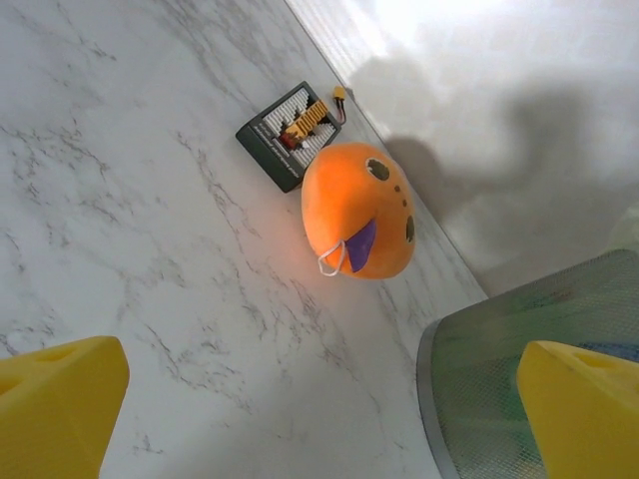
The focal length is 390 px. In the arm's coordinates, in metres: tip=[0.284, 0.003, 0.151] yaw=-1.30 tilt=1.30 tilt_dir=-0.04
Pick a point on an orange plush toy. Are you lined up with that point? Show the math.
Orange plush toy: pixel (359, 210)
Spot straight below the gripper: (91, 430)
Offset right in the picture ≈ 0.106 m
Offset up in the picture ≈ 0.153 m
Picture right, in the arm's axes = (cos(yaw), sin(yaw)) = (cos(-1.30), sin(-1.30)) = (0.267, -0.964)
Picture up, in the arm's axes = (-sin(yaw), cos(yaw)) = (0.964, 0.267)
Move = offset right × picture right + offset up × picture up = 0.106 × (0.267, -0.964) + 0.153 × (0.964, 0.267) = (0.176, -0.061) m
Target = tip + move = (0.284, 0.003) + (0.176, -0.061) = (0.460, -0.058) m
Distance to move = √(0.176² + (-0.061)²) = 0.186 m
Lined up (within 0.02 m)? 0.186 ≥ 0.02, so no
